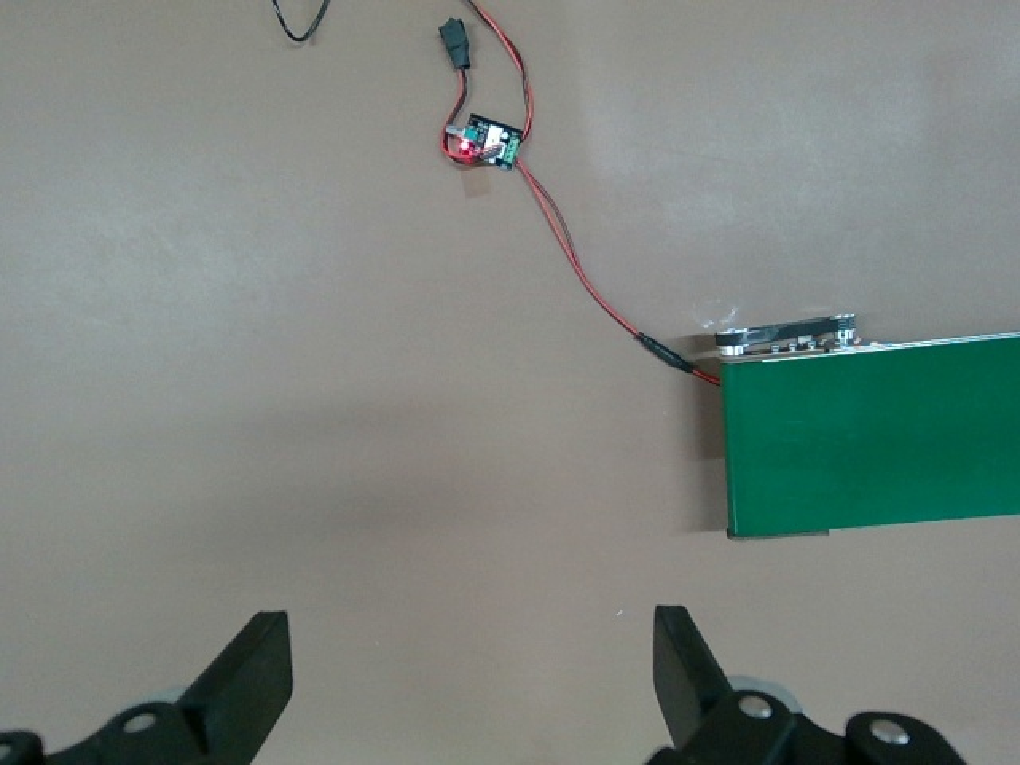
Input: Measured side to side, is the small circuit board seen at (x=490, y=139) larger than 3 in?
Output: No.
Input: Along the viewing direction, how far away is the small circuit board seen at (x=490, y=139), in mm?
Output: 531 mm.
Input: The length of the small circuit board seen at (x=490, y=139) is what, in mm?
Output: 50 mm.
